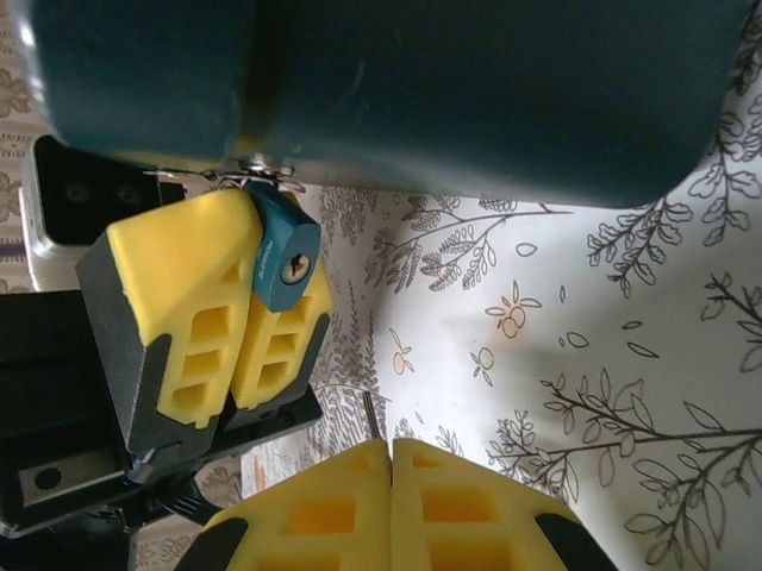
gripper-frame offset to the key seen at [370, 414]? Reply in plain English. The fingertips will meet the key seen at [370, 414] after a gripper-frame move of 0.2 in to the left, 2.2 in down and 3.1 in forward.
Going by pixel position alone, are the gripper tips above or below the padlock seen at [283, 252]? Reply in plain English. The gripper tips appear below the padlock seen at [283, 252] in the picture.
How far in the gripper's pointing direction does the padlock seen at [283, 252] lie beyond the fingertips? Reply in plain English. In the pointing direction, the distance still to close between the jaws and the padlock seen at [283, 252] is 1.3 in.
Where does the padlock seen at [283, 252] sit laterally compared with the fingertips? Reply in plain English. With respect to the gripper tips, the lateral displacement of the padlock seen at [283, 252] is 1.0 in to the left.
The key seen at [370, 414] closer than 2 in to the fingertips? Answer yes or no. No.
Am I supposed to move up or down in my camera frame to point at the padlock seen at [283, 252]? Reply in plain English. The gripper, to aim squarely at the padlock seen at [283, 252], must move in the image up.
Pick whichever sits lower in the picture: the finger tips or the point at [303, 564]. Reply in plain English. The point at [303, 564] is lower in the picture.
